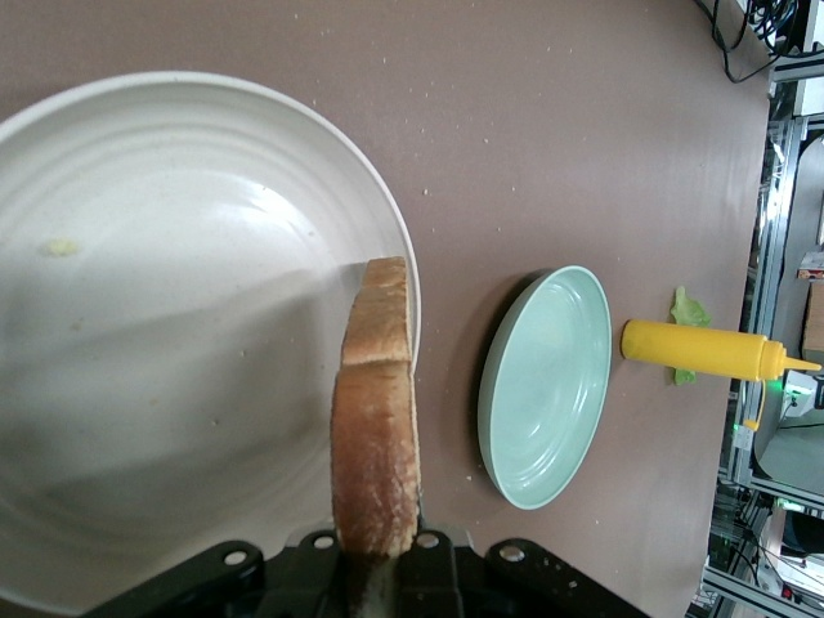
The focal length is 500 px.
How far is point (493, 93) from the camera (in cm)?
33.2
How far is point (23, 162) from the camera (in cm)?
15.0
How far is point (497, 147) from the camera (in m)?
0.34
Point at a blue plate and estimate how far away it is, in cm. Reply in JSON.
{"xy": [545, 379], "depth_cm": 42.9}
